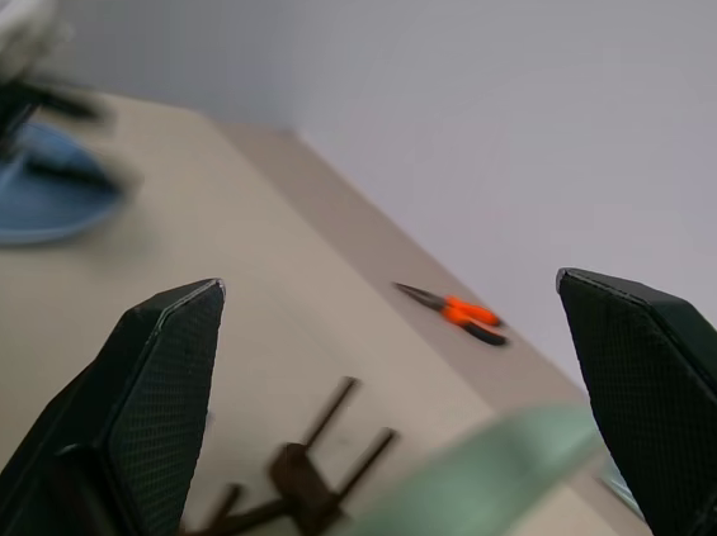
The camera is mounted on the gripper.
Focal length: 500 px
Which one is deeper in the image, the spot at (69, 408) or the spot at (434, 328)? The spot at (434, 328) sits farther back.
Please tell me the depth of the spot at (460, 326) as seen from the camera. About 0.607 meters from the camera.
How far back from the lens is the spot at (146, 321)? 0.071 meters.
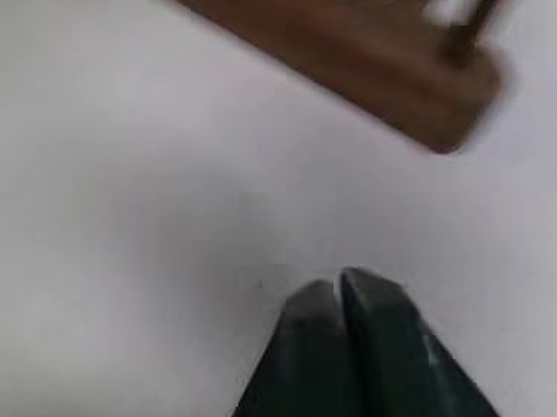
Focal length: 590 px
Which one is deeper in the image, the spot at (373, 362) or the spot at (472, 166)? The spot at (472, 166) sits farther back.
Please tell me the depth of the spot at (300, 103) as seen from the camera. About 0.160 meters from the camera.
How far back from the lens is the spot at (438, 382)? 0.063 meters.
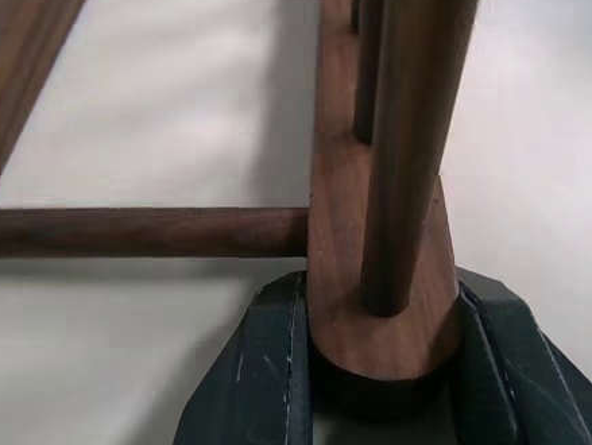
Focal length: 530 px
Which one is deeper in the image, the spot at (22, 438) or the spot at (232, 192)? The spot at (232, 192) sits farther back.
Please tell me the depth of the spot at (352, 96) as seen from the camera. About 0.113 meters from the camera.
How far back from the lens is the spot at (537, 402)? 0.061 meters.
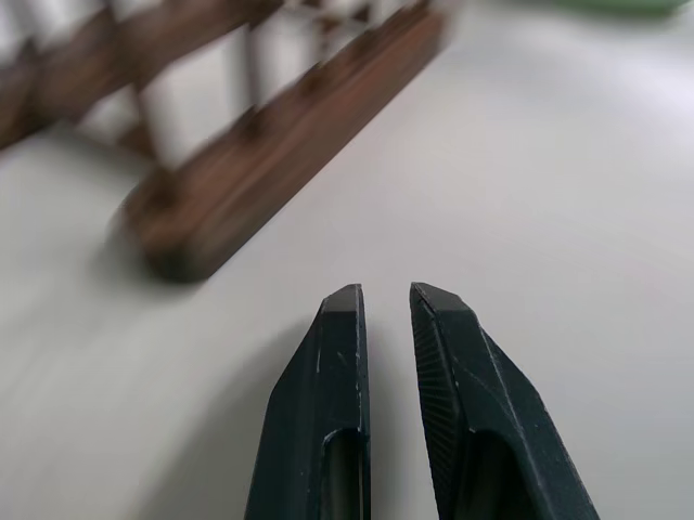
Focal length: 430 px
Which one is deeper in the image, the spot at (303, 225) or the spot at (471, 378)? The spot at (303, 225) sits farther back.
Please tell me the depth of the spot at (207, 444) as seen from the camera. About 0.096 meters from the camera.
How far back from the lens is the spot at (401, 36)? 0.198 meters.
